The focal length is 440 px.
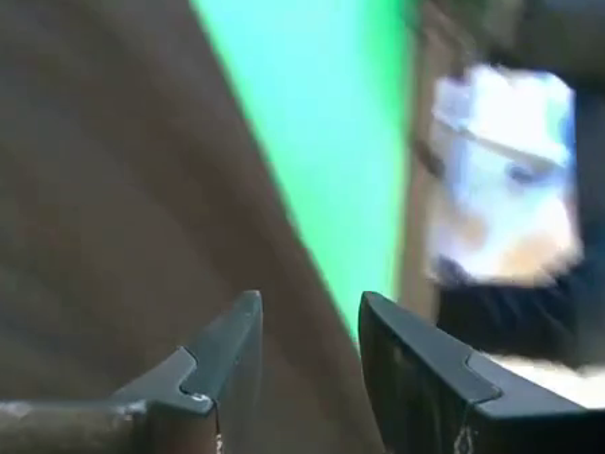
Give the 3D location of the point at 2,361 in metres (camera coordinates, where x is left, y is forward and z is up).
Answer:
(0.112, 0.149, -0.050)

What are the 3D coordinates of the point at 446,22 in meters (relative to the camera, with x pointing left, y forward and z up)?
(-0.067, 0.214, 0.096)

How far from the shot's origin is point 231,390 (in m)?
0.07

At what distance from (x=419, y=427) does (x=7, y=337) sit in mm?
151

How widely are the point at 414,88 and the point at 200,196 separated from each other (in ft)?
0.36

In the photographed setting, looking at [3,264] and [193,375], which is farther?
[3,264]

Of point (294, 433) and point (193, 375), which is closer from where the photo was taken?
point (193, 375)

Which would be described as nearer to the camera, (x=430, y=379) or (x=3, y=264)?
(x=430, y=379)

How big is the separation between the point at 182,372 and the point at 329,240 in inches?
5.22

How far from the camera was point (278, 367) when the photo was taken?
18.2 cm

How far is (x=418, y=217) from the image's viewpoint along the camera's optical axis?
20.5 centimetres

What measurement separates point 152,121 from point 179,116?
0.43 inches

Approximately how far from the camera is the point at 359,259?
7.68 inches

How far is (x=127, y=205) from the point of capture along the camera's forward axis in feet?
0.54

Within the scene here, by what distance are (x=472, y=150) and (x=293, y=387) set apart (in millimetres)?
137

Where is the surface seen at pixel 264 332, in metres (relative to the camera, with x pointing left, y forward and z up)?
(0.016, 0.180, -0.044)

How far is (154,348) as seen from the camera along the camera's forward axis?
0.17 metres

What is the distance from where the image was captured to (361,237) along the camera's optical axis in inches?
7.71

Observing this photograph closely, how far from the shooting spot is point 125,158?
0.17 metres

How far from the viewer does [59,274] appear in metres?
0.16

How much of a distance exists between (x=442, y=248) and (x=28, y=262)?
0.576 ft
